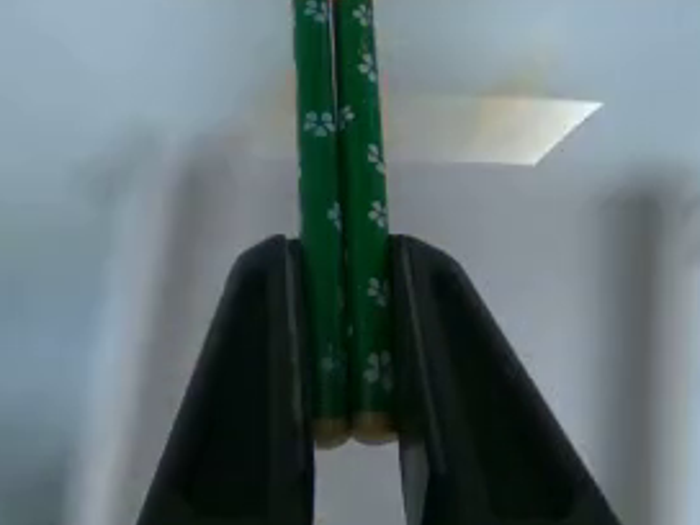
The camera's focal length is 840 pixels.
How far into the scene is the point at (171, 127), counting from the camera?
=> About 18.7 in.
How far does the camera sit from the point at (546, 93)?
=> About 15.9 in.
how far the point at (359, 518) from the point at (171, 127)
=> About 12.2 in.
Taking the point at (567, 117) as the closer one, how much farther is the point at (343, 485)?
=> About 7.1 in.
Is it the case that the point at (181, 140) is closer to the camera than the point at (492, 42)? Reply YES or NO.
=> NO.
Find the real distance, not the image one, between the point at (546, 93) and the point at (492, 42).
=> About 2.2 in.
